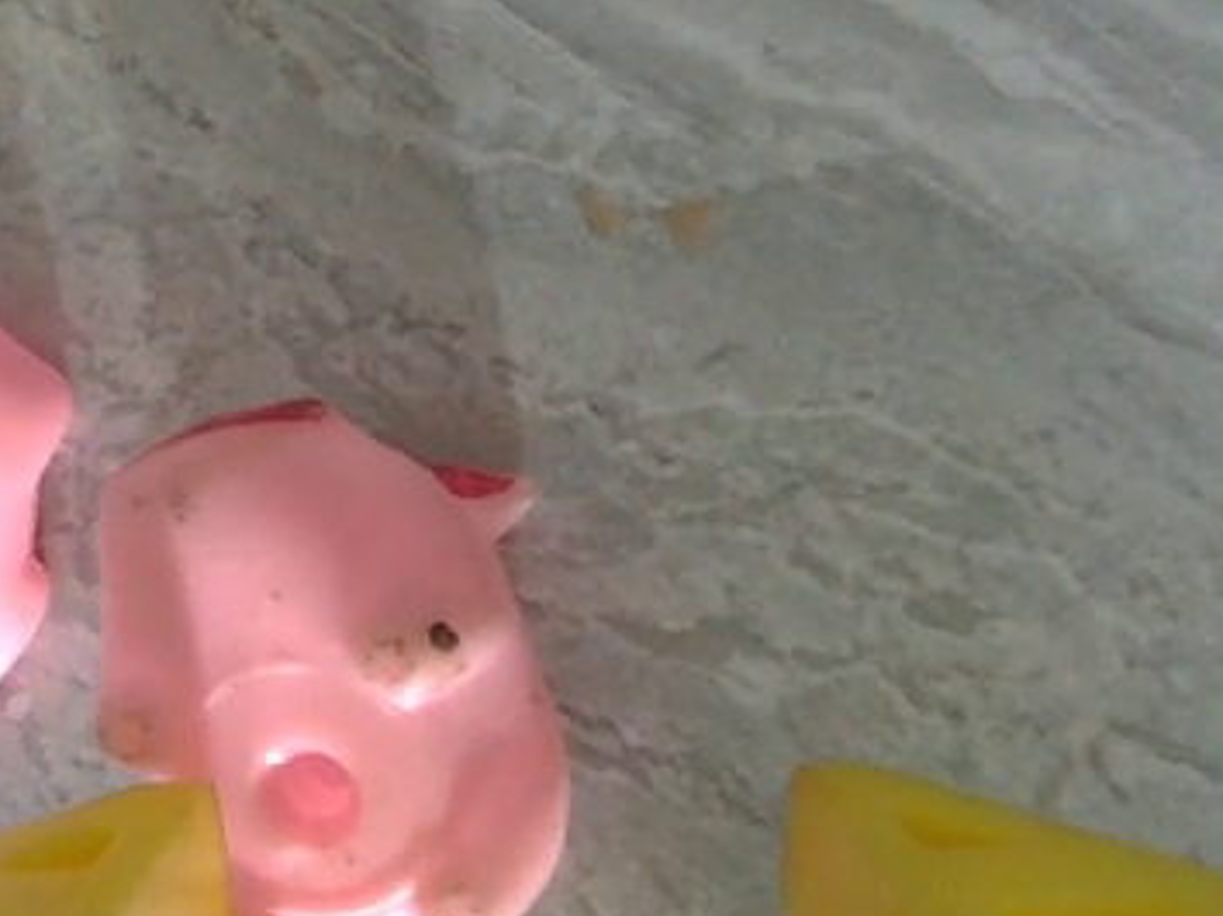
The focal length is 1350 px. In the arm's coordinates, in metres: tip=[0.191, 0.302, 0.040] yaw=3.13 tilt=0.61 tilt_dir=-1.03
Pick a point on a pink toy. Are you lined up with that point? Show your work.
Pink toy: pixel (316, 630)
Where the gripper would land if lowered straight down: (527, 823)
Offset right in the picture ~ -0.012 m
Offset up in the picture ~ 0.015 m
Picture right, in the arm's axes = (cos(yaw), sin(yaw)) = (cos(3.13), sin(3.13)) = (-1.000, 0.012)
Picture up, in the arm's axes = (-sin(yaw), cos(yaw)) = (-0.012, -1.000)
Move = offset right * picture right + offset up * picture up = -0.012 * (-1.000, 0.012) + 0.015 * (-0.012, -1.000) = (0.012, -0.015) m
Goal = tip + move = (0.191, 0.302) + (0.012, -0.015) = (0.203, 0.287) m
Distance to move = sqrt(0.012**2 + (-0.015)**2) = 0.019 m
Lined up (within 0.02 m)? 0.019 < 0.02, so yes
